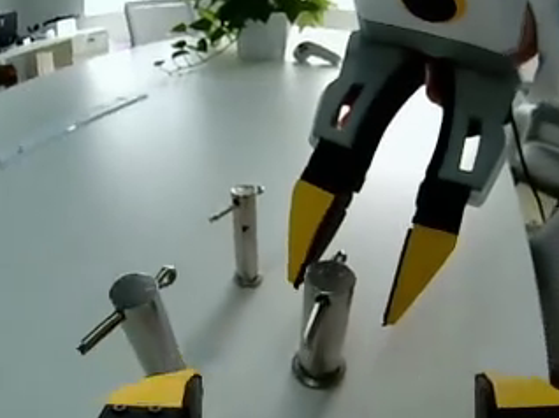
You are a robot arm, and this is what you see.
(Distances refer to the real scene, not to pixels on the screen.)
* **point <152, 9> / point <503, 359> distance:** 73.5 in.
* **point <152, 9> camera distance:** 60.2 in.
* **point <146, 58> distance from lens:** 38.1 in.
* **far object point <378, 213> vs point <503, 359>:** Point <378, 213>.
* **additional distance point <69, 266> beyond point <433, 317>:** 1.2 in.
